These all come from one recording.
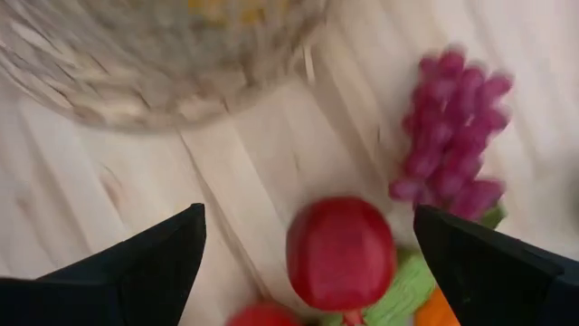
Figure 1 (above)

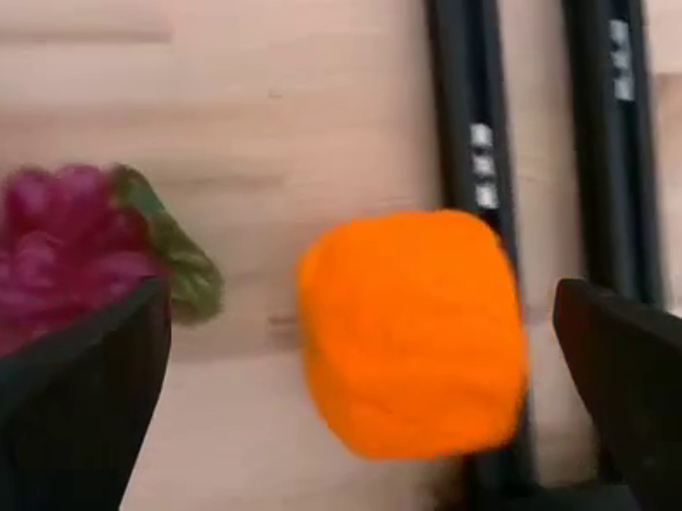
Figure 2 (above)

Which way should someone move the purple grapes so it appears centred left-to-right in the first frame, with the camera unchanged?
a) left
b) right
a

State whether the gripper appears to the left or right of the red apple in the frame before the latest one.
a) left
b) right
a

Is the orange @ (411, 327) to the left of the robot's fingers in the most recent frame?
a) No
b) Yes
a

